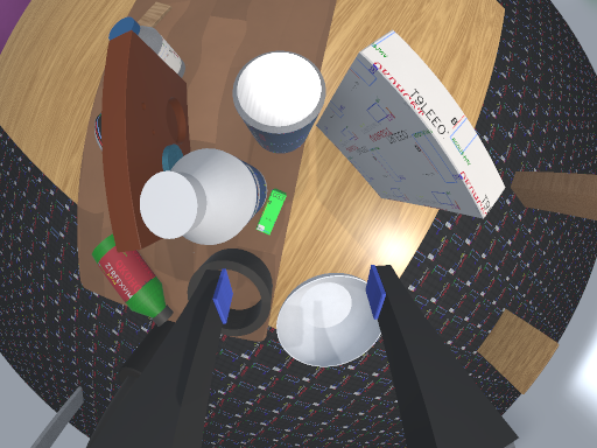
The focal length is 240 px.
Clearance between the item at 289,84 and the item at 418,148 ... 0.3 in
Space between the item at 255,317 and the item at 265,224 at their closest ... 1.8 in
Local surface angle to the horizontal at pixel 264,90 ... 0°
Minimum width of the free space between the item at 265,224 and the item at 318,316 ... 2.6 in
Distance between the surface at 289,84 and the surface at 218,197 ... 3.6 in
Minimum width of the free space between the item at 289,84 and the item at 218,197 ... 0.9 in
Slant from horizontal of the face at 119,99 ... 2°
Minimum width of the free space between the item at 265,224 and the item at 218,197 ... 0.2 in
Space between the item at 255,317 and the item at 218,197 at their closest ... 1.5 in
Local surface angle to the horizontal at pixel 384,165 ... 90°
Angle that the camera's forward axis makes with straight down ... 10°
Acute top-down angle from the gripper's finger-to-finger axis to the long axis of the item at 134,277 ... 55°
